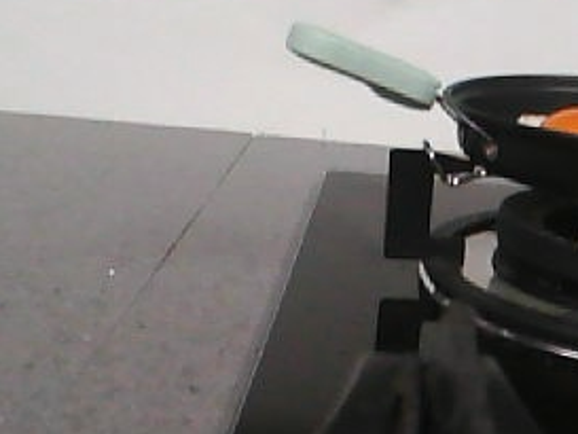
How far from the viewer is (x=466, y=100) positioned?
474mm

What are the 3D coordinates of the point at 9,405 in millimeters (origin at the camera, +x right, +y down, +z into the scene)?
(-90, 61, 358)

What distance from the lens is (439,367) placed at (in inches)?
4.75

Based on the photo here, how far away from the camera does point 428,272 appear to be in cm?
45.0

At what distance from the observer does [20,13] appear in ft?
2.431

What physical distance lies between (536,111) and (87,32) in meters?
0.354

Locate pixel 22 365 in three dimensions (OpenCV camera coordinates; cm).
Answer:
(-9.3, 5.2, 38.7)

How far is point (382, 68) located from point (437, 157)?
66 mm

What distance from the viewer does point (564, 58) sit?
0.706 m

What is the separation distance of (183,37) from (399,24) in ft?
0.490

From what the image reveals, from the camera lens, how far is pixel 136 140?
0.713 m

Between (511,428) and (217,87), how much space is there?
65.6 cm

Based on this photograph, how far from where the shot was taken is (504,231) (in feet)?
1.476

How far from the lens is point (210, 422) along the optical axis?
0.350 meters

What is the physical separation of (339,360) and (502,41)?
0.386m

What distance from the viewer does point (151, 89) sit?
2.454 feet

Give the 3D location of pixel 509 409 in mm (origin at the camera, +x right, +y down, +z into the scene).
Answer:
(22, 20, 105)
